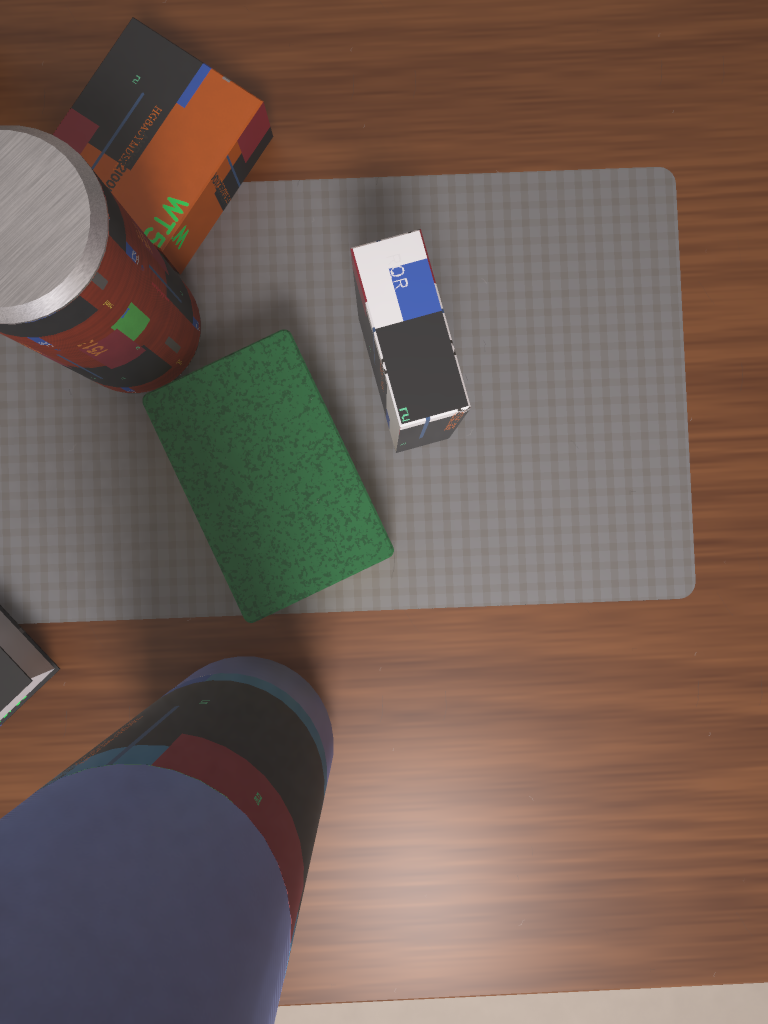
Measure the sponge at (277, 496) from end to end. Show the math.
Real size: about 11.1 cm
Endpoints: (214, 362), (321, 589)
Size in the image = sqrt((321 - 214)^2 + (589 - 362)^2) = 251 px
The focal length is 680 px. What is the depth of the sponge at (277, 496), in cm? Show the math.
Depth = focal length * real size / size in the image = 680 * 11.1 / 251 = 30.1 cm
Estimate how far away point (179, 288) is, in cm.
30.4
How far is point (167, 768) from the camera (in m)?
0.182
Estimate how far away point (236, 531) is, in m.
0.299
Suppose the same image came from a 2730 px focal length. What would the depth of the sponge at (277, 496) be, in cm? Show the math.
Depth = focal length * real size / size in the image = 2730 * 11.1 / 251 = 120.7 cm
